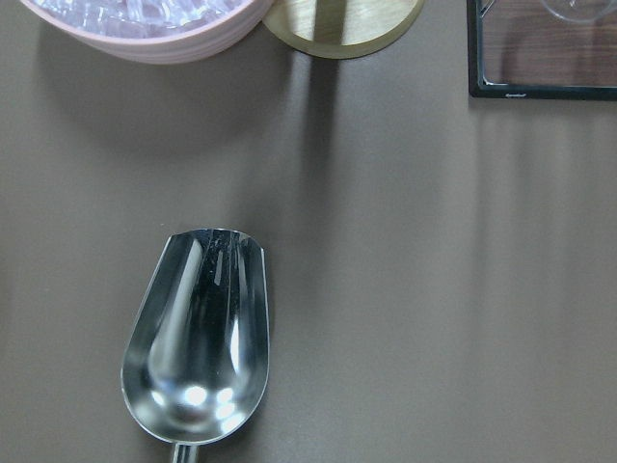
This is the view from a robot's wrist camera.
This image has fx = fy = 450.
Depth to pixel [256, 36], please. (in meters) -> 0.359
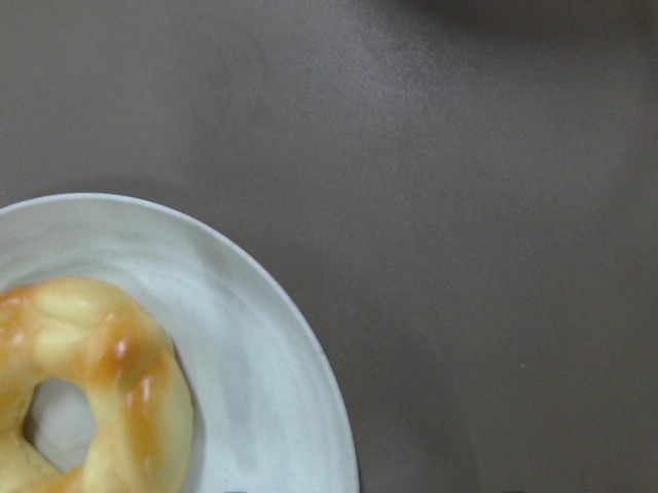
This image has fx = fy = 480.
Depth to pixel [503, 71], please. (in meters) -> 0.178
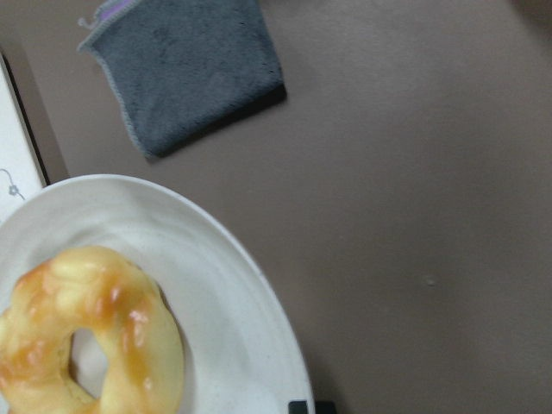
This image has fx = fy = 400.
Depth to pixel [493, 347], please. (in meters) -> 0.240
